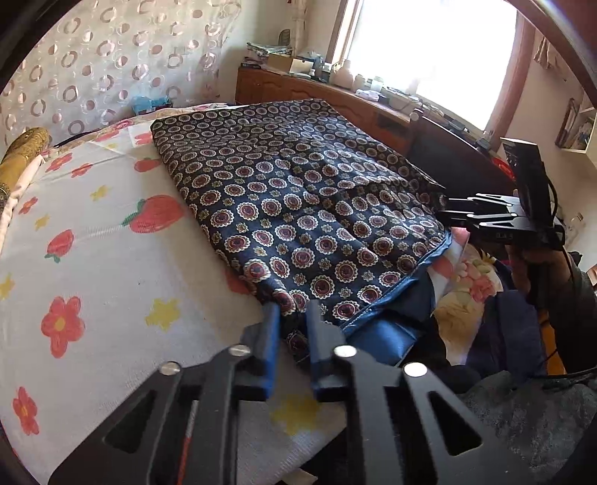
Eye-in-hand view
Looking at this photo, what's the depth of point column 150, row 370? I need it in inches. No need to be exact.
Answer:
Somewhere near 4 inches.
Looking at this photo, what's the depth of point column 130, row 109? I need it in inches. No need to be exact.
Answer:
Somewhere near 48 inches.
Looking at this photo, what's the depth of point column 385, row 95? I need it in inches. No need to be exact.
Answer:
Somewhere near 48 inches.
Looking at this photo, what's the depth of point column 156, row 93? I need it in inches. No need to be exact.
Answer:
Somewhere near 51 inches.
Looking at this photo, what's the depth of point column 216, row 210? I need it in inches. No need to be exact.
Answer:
Somewhere near 6 inches.
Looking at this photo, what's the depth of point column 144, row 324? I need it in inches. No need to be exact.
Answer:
Somewhere near 4 inches.
